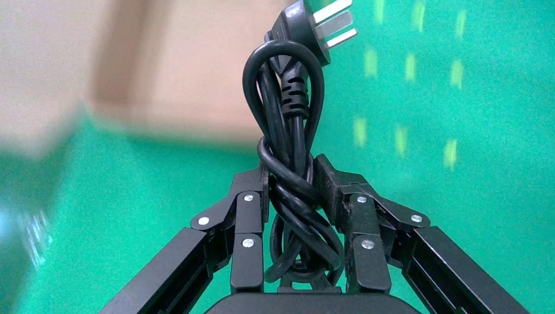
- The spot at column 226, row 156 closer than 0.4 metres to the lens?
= Yes
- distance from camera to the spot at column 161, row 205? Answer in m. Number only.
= 0.309
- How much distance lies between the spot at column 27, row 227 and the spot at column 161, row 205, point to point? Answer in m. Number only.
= 0.166
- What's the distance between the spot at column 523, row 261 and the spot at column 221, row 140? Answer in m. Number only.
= 0.321
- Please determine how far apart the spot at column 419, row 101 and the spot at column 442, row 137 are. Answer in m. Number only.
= 0.044
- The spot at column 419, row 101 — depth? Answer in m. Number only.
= 0.299
